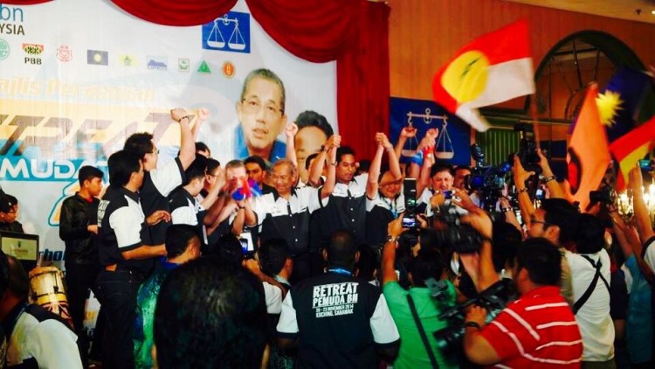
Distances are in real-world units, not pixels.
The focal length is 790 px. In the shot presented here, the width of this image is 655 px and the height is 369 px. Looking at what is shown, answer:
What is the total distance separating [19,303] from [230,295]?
1379 mm

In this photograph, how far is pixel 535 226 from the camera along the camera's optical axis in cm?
420

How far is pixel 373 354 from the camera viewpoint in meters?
3.87

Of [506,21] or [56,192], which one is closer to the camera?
[56,192]

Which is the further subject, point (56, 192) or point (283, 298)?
point (56, 192)

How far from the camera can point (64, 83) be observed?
23.9ft

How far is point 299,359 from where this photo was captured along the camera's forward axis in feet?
12.7

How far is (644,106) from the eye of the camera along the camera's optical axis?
1230cm

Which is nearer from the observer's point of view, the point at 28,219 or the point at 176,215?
the point at 176,215

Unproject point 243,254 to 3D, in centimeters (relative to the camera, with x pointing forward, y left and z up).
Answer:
(501, 53, -44)

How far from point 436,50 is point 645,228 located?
5.87 m

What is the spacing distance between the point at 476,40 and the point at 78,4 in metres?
5.04

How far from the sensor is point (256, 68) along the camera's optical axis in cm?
848

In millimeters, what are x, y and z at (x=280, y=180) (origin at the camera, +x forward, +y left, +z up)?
(6594, 390, 33)

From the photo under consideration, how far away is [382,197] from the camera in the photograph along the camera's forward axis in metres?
7.29

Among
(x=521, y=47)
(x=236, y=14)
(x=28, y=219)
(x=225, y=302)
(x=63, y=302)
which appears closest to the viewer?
(x=225, y=302)

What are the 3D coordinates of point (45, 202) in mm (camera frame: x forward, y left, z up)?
(7164, 2552, -162)

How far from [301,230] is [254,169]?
26.9 inches

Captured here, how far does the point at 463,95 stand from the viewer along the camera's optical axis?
31.4 ft

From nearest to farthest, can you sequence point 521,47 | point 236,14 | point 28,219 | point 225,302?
point 225,302 → point 28,219 → point 236,14 → point 521,47

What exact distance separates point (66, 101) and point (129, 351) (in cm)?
316

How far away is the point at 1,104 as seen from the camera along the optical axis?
6.97 meters

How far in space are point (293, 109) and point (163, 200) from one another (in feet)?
11.4
